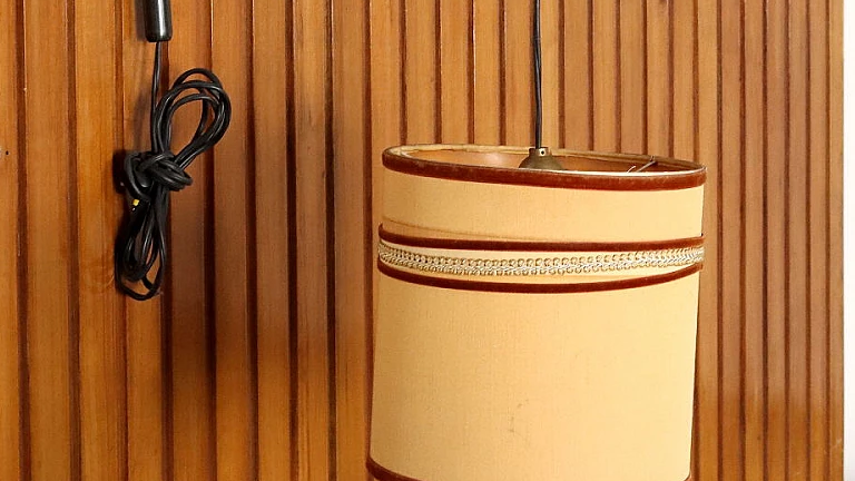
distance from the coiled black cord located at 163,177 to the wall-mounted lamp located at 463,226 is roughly 0.22 m
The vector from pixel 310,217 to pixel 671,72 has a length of 0.53 m.
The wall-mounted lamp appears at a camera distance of 1.67 m.
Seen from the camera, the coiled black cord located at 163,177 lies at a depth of 1.73 m.
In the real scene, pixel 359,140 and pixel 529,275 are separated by 0.33 m, point to point.
